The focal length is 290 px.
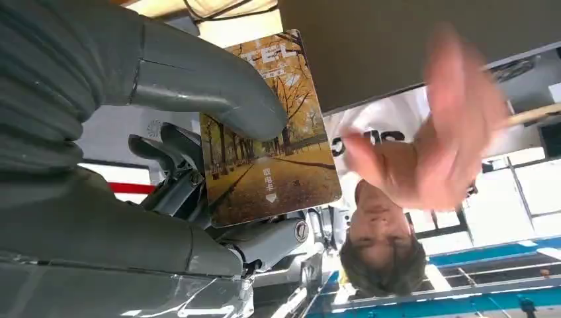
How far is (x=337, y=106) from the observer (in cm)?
26.4

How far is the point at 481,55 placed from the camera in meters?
0.232
